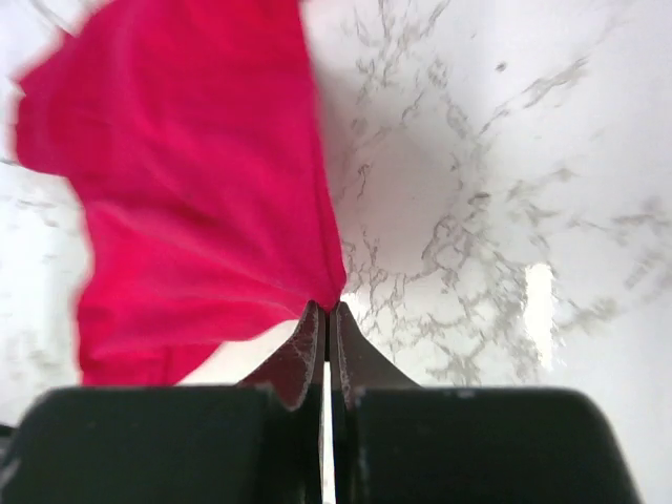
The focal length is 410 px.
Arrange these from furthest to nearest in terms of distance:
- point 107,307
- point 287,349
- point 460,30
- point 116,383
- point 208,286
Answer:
point 116,383 → point 107,307 → point 208,286 → point 460,30 → point 287,349

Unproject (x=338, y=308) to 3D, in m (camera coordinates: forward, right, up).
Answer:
(0.132, 0.001, -0.018)

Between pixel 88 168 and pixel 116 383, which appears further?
pixel 116 383

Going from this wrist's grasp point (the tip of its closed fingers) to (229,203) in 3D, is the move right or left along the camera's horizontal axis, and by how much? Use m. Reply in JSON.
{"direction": "left", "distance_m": 0.069}

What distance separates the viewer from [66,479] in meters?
0.029

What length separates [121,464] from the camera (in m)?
0.030

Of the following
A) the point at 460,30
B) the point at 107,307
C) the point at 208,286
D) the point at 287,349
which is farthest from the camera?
the point at 107,307

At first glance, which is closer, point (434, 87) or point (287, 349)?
point (287, 349)

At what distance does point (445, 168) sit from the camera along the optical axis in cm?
26.8

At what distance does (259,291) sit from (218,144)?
105 mm

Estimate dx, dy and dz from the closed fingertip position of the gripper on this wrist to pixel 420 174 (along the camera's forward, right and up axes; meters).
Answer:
(0.125, 0.060, 0.073)

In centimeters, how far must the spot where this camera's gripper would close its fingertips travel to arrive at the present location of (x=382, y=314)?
14.5

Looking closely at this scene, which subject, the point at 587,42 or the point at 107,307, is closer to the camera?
the point at 587,42

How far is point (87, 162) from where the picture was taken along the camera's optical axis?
316 mm

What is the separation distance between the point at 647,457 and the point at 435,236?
0.176 metres

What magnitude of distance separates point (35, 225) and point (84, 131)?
15.8 cm

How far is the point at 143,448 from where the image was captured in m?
0.031

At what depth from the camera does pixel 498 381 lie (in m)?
0.262

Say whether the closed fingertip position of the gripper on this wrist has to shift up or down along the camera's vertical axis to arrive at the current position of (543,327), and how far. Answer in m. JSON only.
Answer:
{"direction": "down", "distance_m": 0.025}

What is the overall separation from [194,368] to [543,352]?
0.864 ft

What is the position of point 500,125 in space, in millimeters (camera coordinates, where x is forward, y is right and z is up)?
(255, 104, 80)

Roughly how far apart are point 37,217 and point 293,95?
0.306 m

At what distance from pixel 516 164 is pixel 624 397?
0.152m

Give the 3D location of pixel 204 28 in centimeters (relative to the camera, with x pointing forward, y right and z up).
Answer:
(28.9, -9.2, 15.9)

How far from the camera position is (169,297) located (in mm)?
308

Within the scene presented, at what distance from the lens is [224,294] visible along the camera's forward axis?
293 mm

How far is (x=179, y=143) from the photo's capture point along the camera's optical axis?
28.9 centimetres
